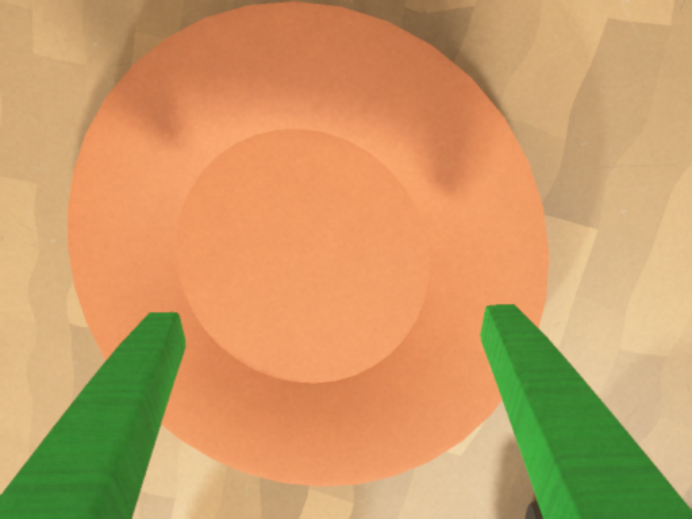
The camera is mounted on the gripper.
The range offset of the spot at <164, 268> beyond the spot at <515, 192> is 3.8 cm.
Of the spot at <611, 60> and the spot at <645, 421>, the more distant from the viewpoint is the spot at <645, 421>.
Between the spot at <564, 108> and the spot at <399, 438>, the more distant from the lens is the spot at <399, 438>.
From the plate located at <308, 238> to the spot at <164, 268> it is 5.6 cm.
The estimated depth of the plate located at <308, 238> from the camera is 17.5 cm.
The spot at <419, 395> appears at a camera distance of 17.4 cm.
